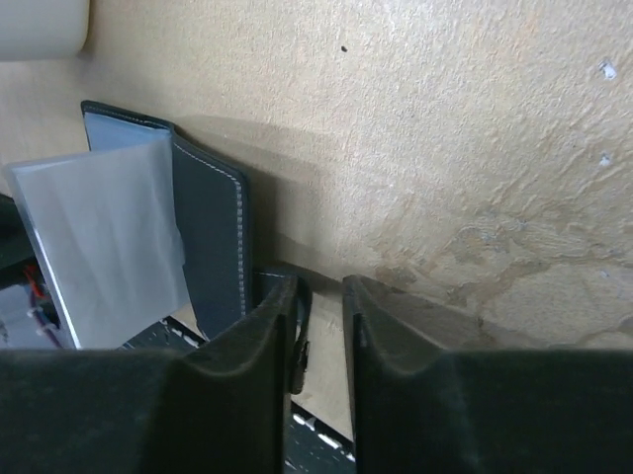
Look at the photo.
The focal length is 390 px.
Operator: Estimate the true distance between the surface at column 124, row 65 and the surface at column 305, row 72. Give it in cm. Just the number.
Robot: 11.4
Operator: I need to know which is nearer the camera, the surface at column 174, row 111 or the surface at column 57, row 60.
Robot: surface at column 174, row 111
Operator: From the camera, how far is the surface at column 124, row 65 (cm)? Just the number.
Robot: 18.9
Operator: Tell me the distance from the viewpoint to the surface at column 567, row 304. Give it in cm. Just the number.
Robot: 10.7
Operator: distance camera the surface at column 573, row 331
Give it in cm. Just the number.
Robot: 10.9
